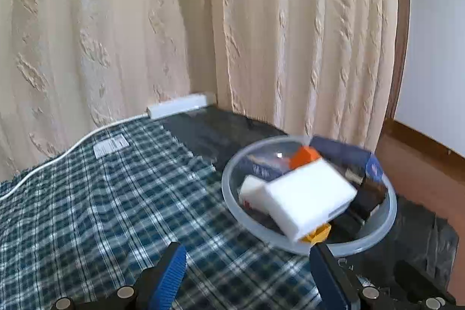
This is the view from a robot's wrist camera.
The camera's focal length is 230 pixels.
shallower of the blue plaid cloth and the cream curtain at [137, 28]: the blue plaid cloth
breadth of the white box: 6.1 centimetres
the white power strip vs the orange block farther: the white power strip
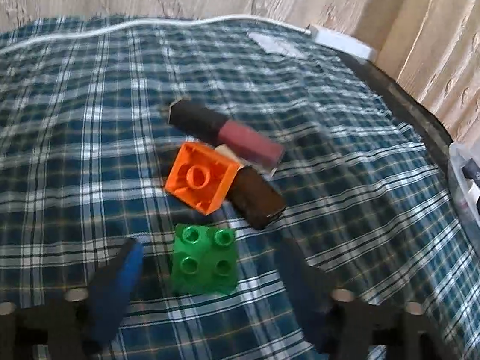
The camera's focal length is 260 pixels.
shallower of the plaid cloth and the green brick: the green brick
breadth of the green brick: 3.1 centimetres
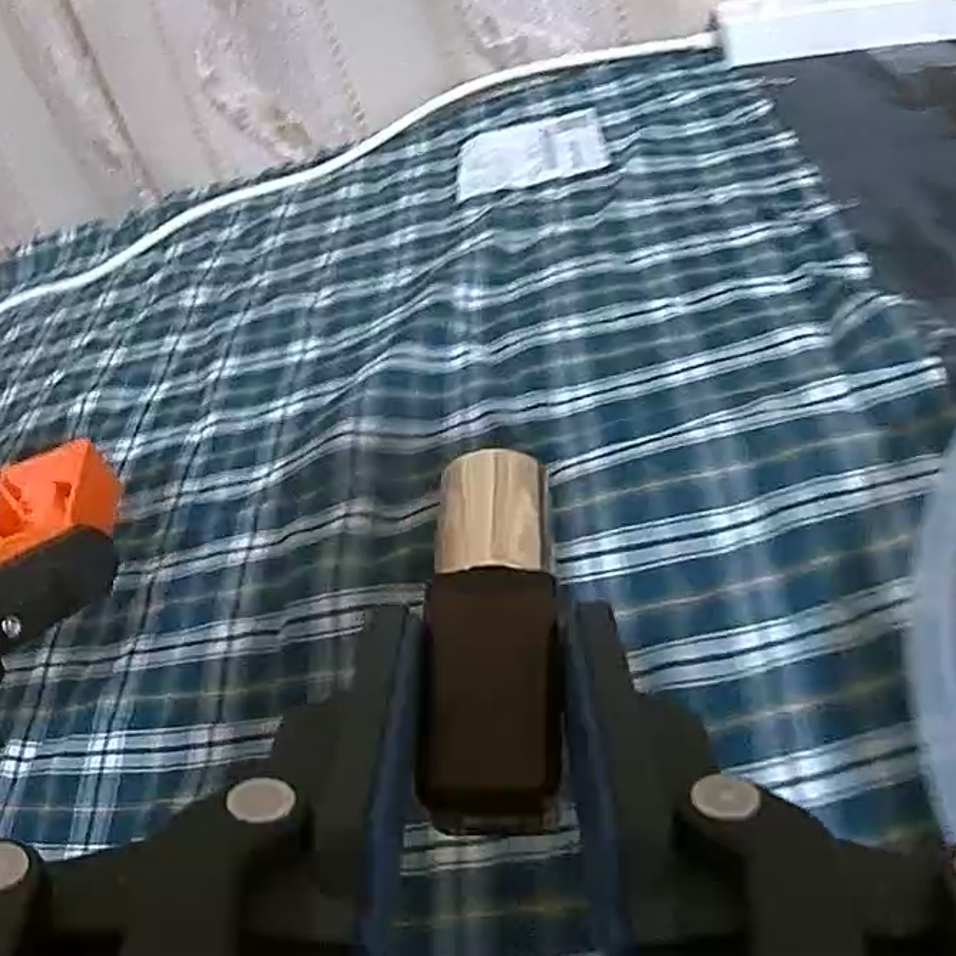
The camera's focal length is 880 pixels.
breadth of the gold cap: 1.6 centimetres
